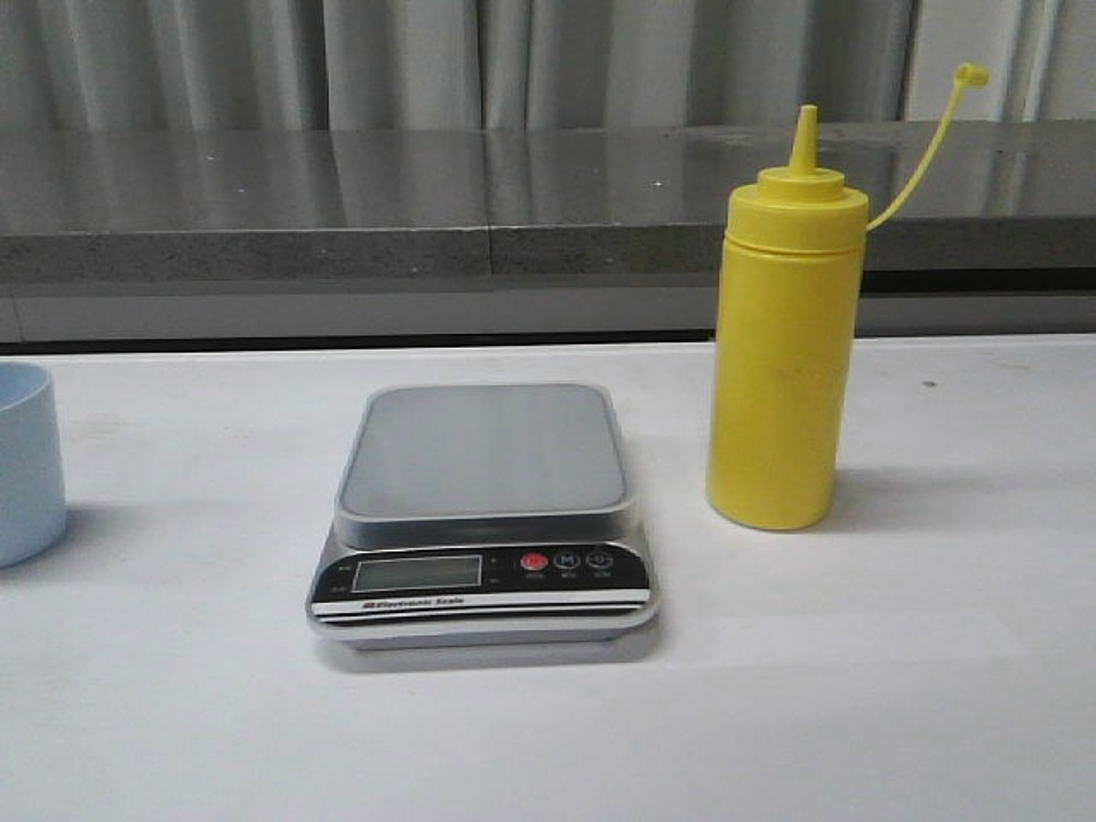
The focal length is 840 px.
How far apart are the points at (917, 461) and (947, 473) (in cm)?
1.8
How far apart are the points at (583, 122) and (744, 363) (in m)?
0.911
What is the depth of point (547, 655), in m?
0.344
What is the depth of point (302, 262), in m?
0.632
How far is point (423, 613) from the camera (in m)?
0.335
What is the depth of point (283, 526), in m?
0.433
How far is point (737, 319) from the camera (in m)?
0.398
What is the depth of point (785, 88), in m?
1.211
